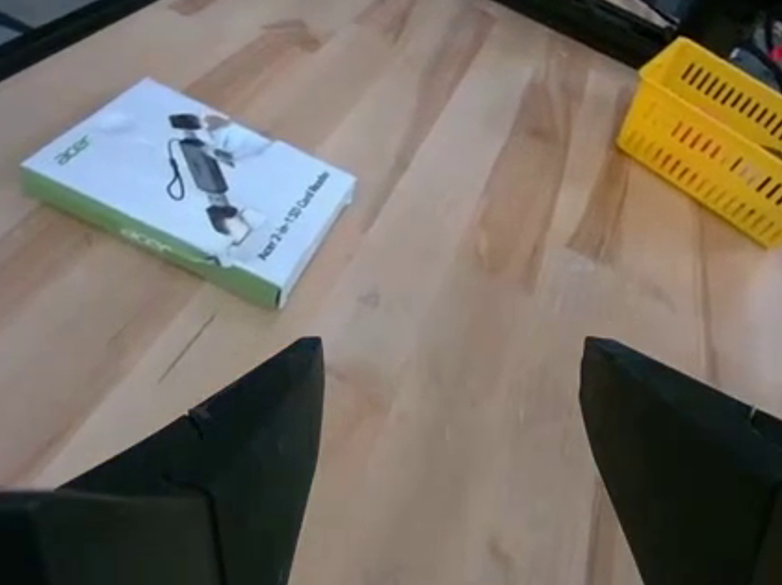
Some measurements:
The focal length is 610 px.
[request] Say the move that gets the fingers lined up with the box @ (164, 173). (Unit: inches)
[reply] Left by 4.4in, up by 0.1in
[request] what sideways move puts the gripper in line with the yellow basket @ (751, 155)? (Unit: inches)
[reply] Right by 7.9in
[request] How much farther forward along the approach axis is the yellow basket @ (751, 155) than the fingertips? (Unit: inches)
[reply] About 10.8in
